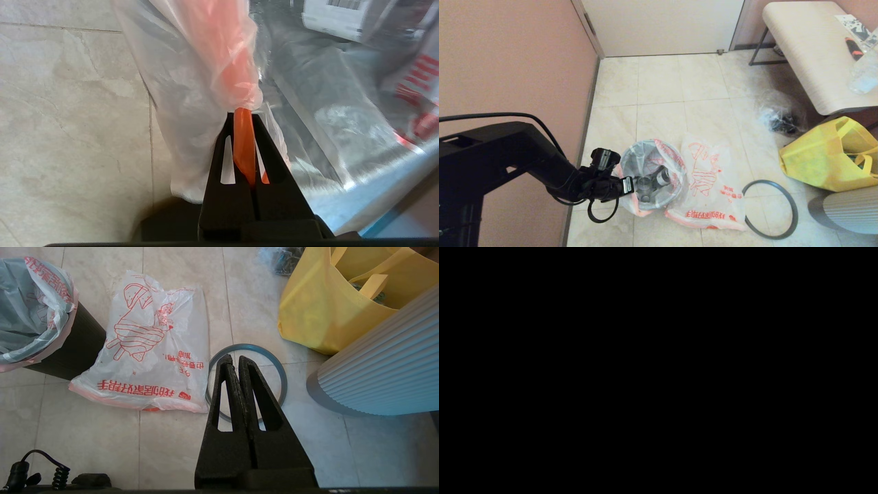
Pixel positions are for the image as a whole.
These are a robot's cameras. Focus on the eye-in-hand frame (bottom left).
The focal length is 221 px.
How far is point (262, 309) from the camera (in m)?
0.771
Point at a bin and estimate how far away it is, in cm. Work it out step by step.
Position in the image: (74, 353)
Edges: (50, 375), (96, 321)
Apparent span = √((96 − 50)² + (375 − 321)²) = 71 px
Physical span ≈ 18.4 cm
Depth = focal length × physical span ÷ apparent span = 221 × 18.4 ÷ 71 = 57.3 cm
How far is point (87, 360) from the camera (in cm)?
59.7
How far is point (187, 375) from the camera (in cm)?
66.8
